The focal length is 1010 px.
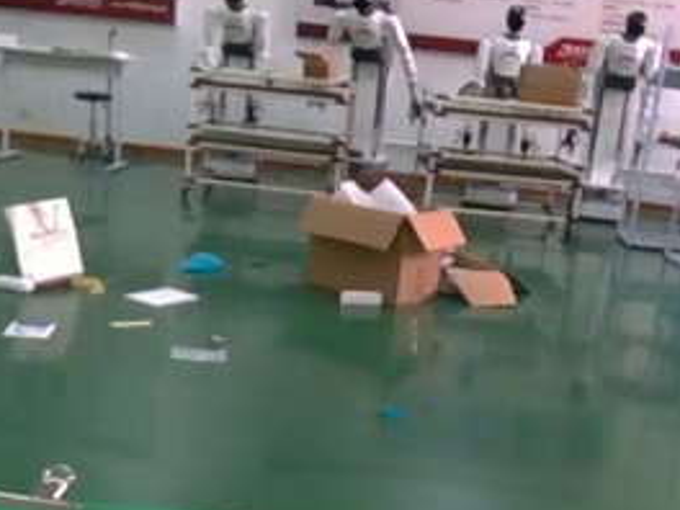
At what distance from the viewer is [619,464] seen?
2.951 m

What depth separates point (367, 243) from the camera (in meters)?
4.262

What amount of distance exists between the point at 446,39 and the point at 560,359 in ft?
8.964

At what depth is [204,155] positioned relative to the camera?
20.473ft

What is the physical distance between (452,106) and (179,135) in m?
1.687

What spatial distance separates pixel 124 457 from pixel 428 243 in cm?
194.1

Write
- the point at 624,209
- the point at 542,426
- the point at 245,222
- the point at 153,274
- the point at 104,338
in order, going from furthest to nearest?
the point at 624,209 → the point at 245,222 → the point at 153,274 → the point at 104,338 → the point at 542,426

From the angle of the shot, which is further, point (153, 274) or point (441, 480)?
point (153, 274)

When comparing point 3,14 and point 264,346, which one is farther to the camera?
point 3,14

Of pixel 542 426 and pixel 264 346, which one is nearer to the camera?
pixel 542 426

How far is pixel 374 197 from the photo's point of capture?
14.268 ft

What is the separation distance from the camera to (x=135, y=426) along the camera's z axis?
2887 millimetres

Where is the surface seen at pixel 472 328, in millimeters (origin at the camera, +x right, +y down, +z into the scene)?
(558, 312, 4236)

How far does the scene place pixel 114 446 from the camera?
8.949ft

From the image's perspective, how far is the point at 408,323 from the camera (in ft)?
13.814

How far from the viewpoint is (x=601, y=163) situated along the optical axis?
6.076 metres

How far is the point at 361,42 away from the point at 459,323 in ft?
7.700

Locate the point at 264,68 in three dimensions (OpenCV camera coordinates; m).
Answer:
(-0.450, -1.099, 6.222)

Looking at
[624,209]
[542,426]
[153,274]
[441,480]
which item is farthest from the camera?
[624,209]

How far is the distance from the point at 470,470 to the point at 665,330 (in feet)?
6.430

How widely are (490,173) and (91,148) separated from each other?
97.49 inches

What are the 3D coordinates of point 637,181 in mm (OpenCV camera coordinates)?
(1752, -425, 6002)

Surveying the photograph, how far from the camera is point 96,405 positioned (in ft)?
9.871
